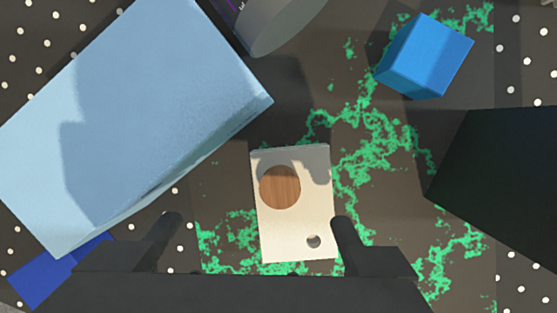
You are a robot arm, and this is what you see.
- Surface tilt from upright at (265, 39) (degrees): 0
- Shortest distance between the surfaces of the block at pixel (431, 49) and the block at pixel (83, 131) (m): 0.07
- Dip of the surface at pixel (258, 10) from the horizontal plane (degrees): 30
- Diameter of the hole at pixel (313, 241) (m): 0.01
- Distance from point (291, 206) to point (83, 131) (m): 0.12
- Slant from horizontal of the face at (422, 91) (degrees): 89
